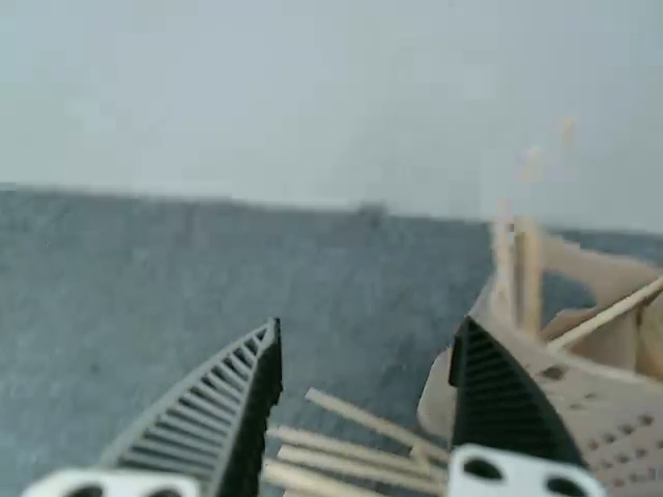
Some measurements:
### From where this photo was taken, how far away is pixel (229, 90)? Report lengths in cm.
Close to 40.5 centimeters.

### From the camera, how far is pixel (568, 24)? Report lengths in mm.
353 millimeters, roughly.

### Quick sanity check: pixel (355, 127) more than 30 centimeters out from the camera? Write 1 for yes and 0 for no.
1

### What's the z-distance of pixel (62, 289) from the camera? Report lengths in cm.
Pixel (62, 289) sits about 43.0 centimeters away.

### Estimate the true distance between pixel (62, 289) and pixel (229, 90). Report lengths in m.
0.236 meters

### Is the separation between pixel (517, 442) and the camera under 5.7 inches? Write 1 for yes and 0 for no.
1

